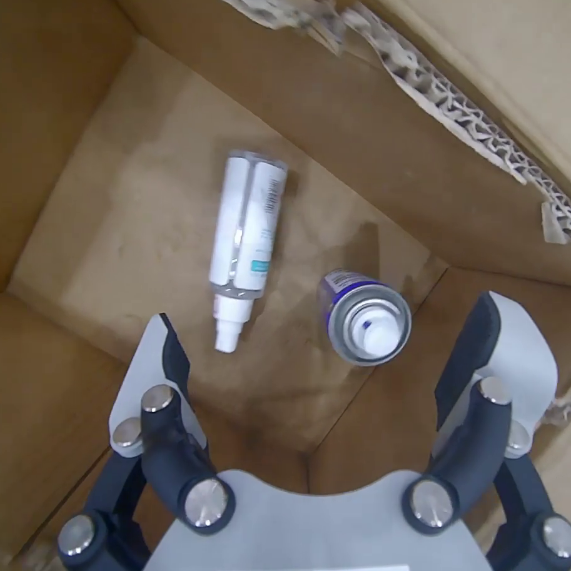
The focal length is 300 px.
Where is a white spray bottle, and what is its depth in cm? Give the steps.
Pixel: (245, 228)
Edge pixels: (221, 351), (259, 154)
Apparent span = √((259 − 221)² + (351 − 154)²) = 201 px
Actual span ≈ 14.4 cm
Distance from the camera = focal length × actual span ÷ apparent span = 300 × 14.4 ÷ 201 = 21.5 cm
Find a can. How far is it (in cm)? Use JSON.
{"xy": [364, 322], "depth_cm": 16.2}
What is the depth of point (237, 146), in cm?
23.0
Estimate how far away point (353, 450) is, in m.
0.232
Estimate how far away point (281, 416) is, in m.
0.270
